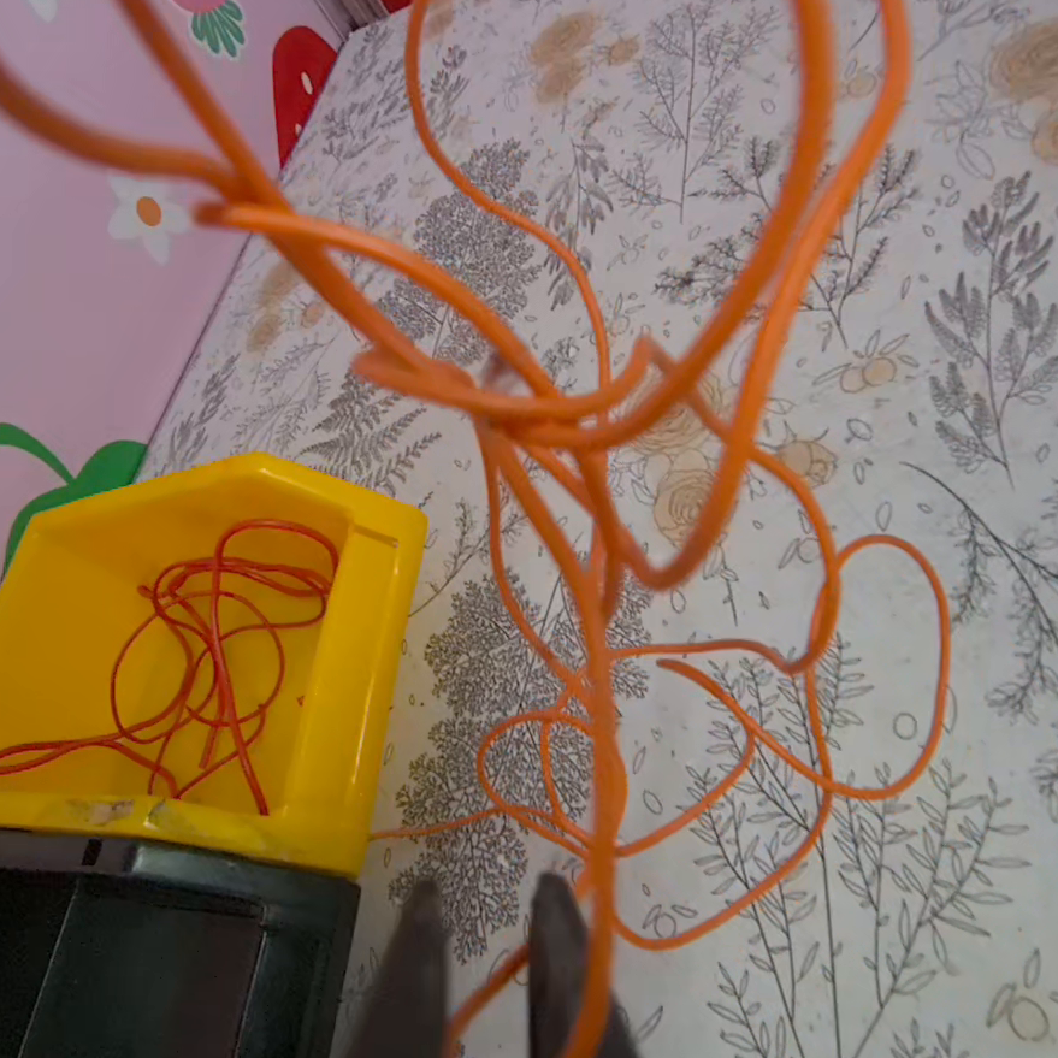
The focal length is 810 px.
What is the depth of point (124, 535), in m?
0.34
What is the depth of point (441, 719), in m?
0.29
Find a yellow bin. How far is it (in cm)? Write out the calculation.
Position in the image: (355, 696)
Edge pixels: (131, 836), (201, 466)
Size in pixels = sqrt((201 - 131)**2 + (836 - 466)**2) = 377 px
True size ~ 12.1 cm
Distance from the camera = focal length * true size / size in pixels = 810 * 12.1 / 377 = 26.0 cm
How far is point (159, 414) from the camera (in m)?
0.55
